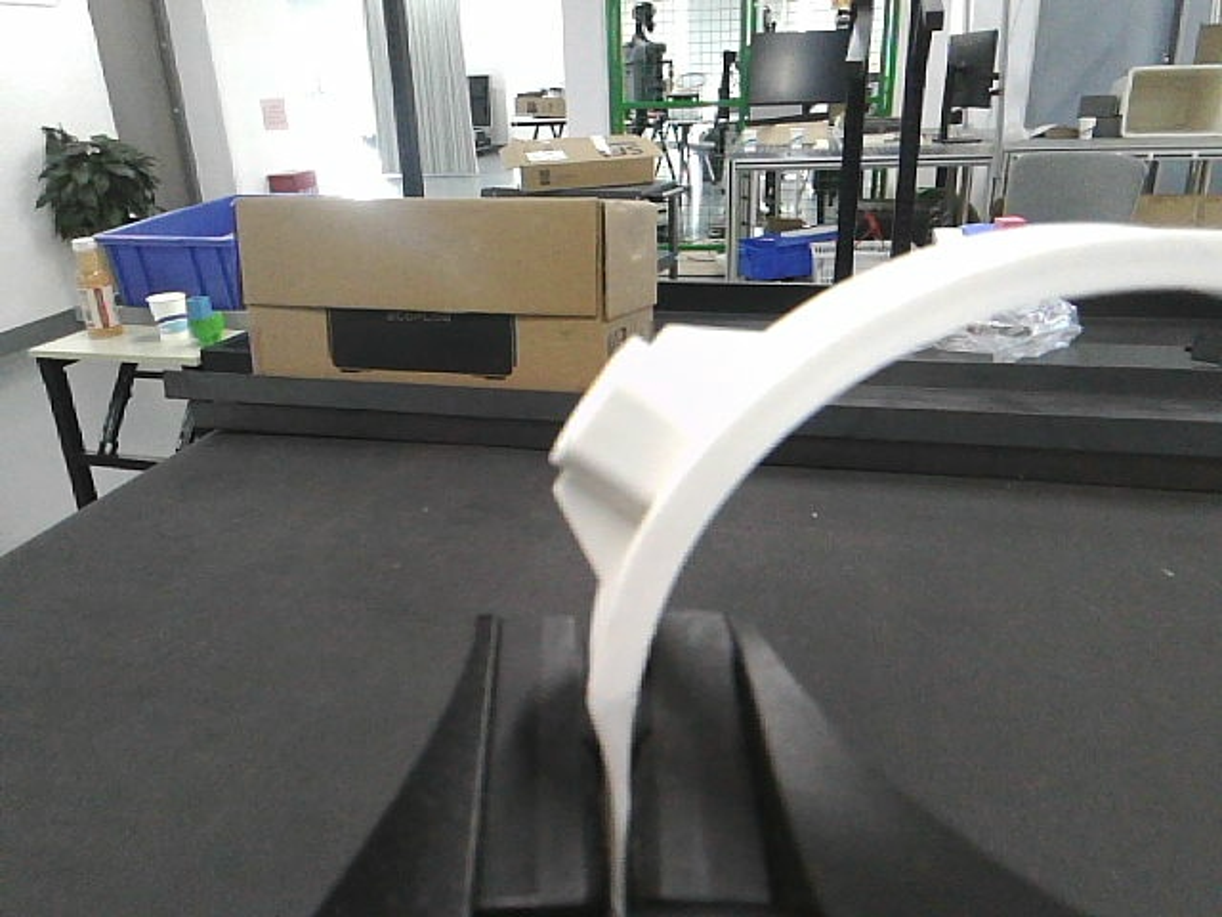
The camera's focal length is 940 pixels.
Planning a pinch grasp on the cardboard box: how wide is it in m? 0.208 meters
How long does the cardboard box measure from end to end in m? 0.494 meters
